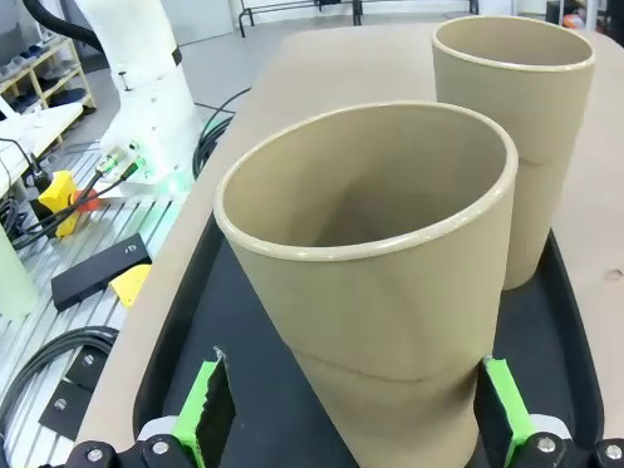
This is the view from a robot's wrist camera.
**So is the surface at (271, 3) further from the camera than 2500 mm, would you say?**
Yes

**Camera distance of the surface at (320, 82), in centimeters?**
57.7 cm

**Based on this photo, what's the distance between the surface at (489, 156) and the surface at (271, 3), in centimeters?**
417.4 cm

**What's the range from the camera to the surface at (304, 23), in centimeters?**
372.6 cm

